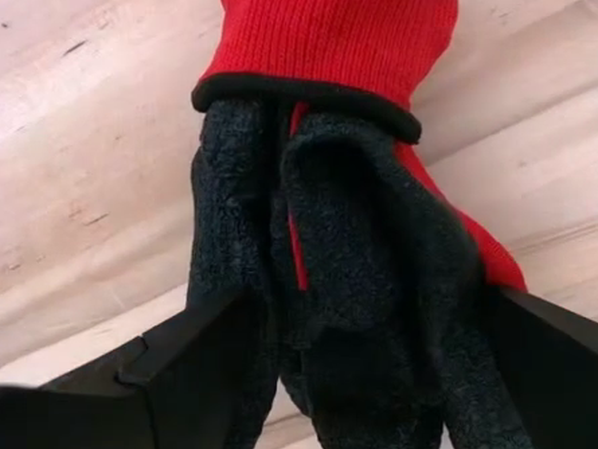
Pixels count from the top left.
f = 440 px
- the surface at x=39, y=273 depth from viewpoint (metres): 0.164
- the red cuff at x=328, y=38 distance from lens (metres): 0.096
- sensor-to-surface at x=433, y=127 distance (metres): 0.136
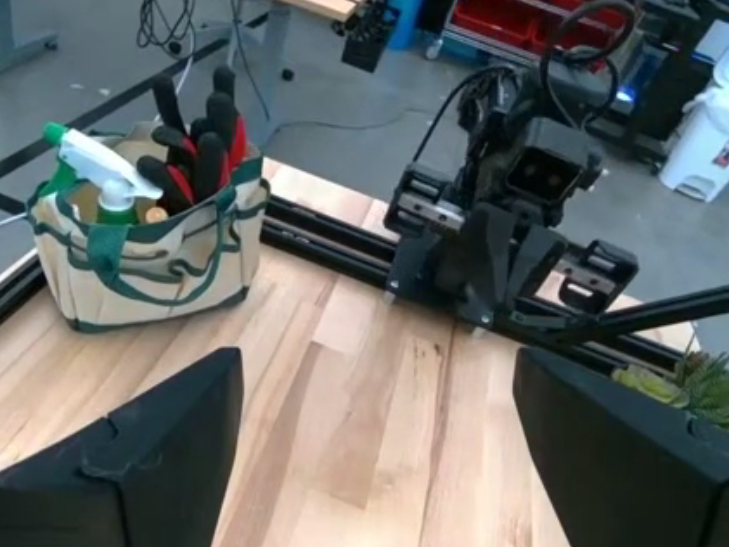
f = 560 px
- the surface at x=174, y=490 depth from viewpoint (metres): 0.072
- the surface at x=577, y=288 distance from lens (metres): 0.450
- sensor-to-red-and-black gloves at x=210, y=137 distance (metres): 0.434
